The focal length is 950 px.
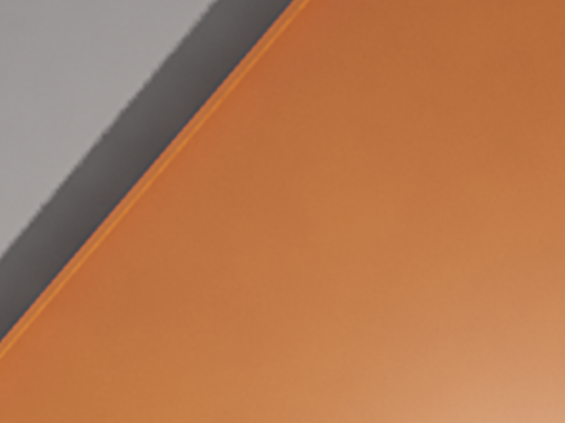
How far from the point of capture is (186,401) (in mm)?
283

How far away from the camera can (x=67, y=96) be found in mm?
272

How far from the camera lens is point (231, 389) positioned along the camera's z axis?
0.28m

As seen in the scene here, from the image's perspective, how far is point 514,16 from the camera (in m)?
0.25

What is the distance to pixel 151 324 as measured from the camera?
27.9 cm

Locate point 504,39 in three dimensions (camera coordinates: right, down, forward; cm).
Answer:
(5.9, -4.6, 24.9)

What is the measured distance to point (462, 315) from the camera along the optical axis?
0.872 feet

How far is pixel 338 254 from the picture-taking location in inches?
10.52

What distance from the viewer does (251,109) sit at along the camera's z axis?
262 millimetres
